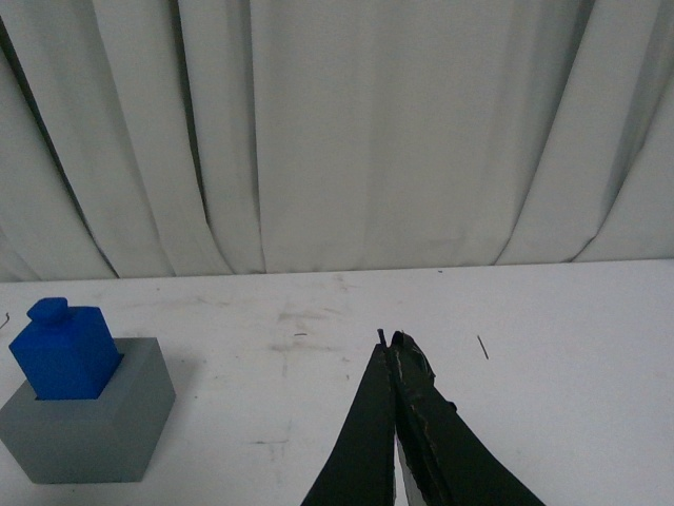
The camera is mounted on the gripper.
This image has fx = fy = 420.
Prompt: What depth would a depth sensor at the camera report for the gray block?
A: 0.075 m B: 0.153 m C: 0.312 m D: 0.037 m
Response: C

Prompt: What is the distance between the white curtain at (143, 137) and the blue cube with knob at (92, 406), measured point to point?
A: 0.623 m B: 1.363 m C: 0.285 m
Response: C

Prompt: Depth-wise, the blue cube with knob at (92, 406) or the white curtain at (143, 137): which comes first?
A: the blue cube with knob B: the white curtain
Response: A

